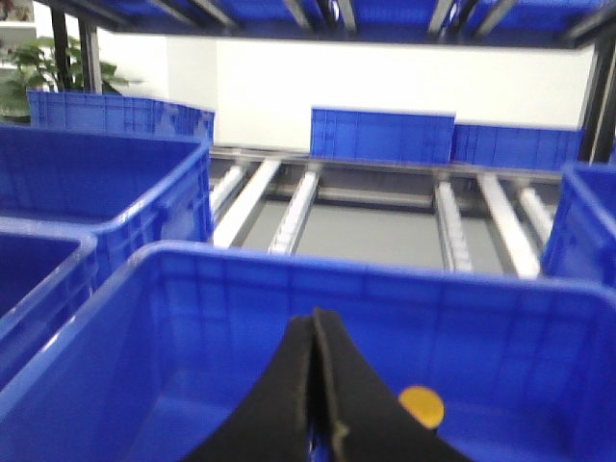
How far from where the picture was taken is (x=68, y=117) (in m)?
1.511

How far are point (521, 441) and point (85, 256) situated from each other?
44.4cm

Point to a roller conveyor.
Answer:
(288, 207)

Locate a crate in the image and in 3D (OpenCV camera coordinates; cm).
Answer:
(172, 279), at (-13.0, 5.9, 46.8)

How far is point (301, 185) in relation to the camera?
1039 mm

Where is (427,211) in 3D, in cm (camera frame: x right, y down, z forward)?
(28.6, -2.1, 110.5)

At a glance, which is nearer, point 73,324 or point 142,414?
point 73,324

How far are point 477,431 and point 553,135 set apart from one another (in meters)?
1.476

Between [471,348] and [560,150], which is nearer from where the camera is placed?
[471,348]

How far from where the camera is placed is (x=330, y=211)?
3.632 ft

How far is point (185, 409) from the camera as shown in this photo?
0.479 m

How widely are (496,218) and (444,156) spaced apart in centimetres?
60.0

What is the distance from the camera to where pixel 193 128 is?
6.127 feet

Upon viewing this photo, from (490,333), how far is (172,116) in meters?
1.460

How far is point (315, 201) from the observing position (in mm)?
1142

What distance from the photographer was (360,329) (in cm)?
45.8

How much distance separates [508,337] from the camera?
1.431ft

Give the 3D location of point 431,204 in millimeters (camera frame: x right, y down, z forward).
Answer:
(292, -36, 1093)
